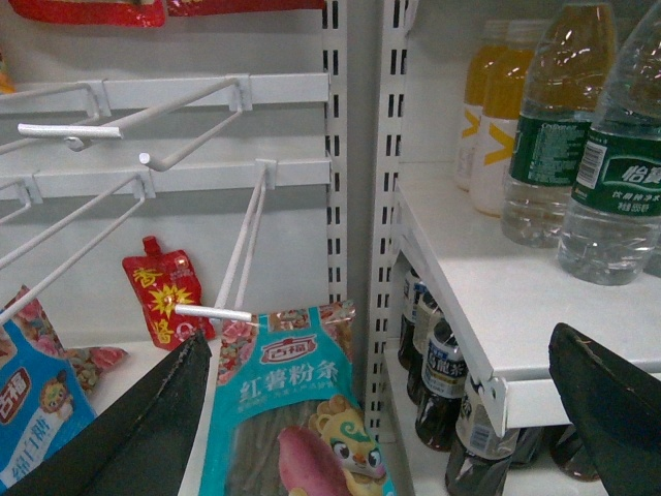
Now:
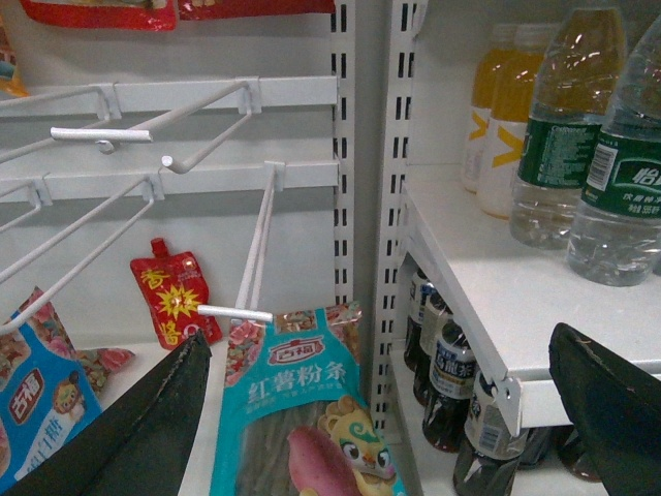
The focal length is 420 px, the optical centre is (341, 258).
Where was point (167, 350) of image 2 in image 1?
[161, 349]
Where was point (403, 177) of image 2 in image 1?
[396, 175]
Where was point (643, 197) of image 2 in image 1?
[633, 195]
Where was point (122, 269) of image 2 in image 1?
[113, 267]
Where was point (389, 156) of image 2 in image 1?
[382, 154]
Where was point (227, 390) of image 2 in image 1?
[219, 388]
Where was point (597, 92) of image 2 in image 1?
[589, 89]
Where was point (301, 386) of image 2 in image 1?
[292, 385]
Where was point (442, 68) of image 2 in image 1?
[435, 65]
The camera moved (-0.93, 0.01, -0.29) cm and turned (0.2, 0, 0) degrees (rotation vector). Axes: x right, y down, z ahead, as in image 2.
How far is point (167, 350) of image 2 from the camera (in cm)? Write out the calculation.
Match in image 1: (161, 349)
Lens distortion: small
Corrected for the turn = (161, 349) rotated by (-0.2, 0, 0) degrees = (161, 351)
Disparity in x = 161 - 167 = -6 px, too small to triangulate
Depth ≈ 62.0 cm
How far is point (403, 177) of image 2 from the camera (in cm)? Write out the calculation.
Match in image 1: (396, 175)
Lens distortion: small
Corrected for the turn = (396, 175) rotated by (-0.2, 0, 0) degrees = (396, 177)
Disparity in x = 396 - 403 = -7 px, too small to triangulate
Depth ≈ 55.9 cm
